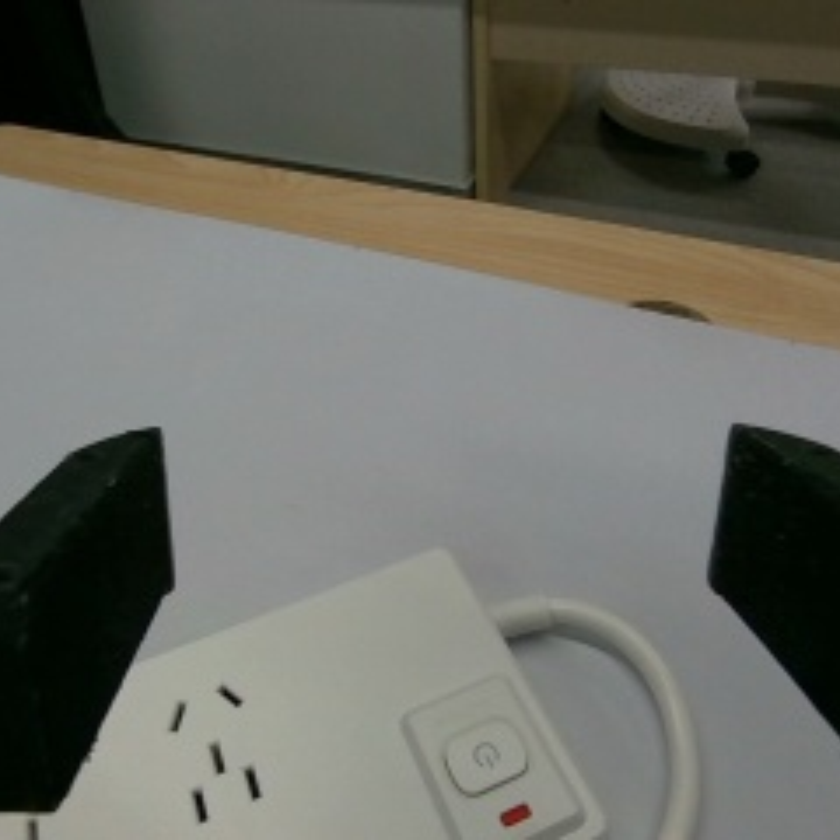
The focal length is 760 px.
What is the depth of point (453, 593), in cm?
20.7
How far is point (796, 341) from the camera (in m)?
0.332
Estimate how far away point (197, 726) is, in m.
0.186
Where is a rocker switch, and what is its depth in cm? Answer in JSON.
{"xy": [484, 754], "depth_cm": 17.4}
